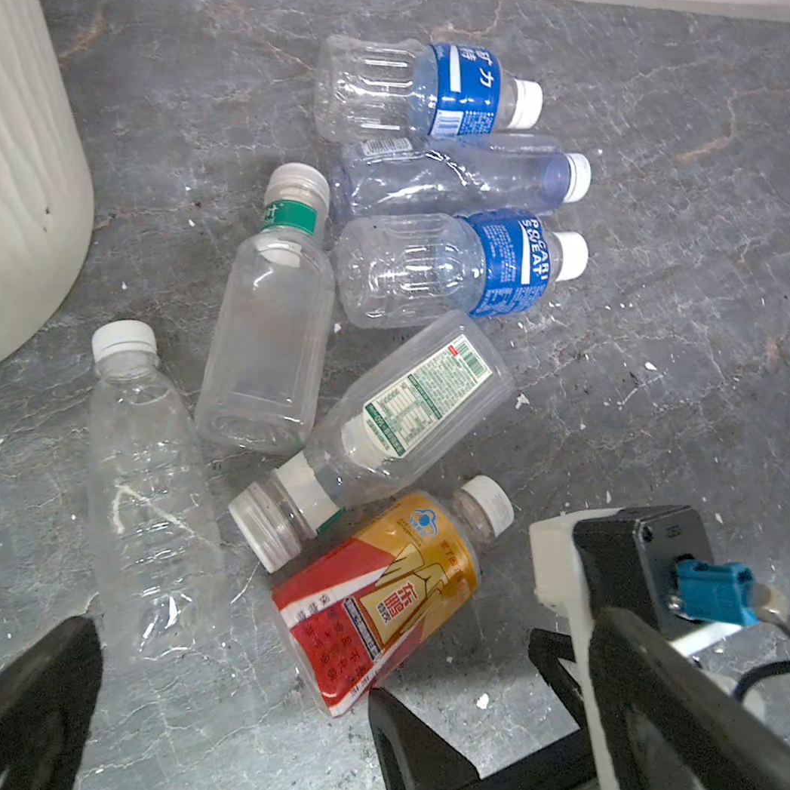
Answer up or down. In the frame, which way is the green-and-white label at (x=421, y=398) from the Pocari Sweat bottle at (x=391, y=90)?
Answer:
Down.
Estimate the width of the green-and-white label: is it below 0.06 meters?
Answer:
Yes.
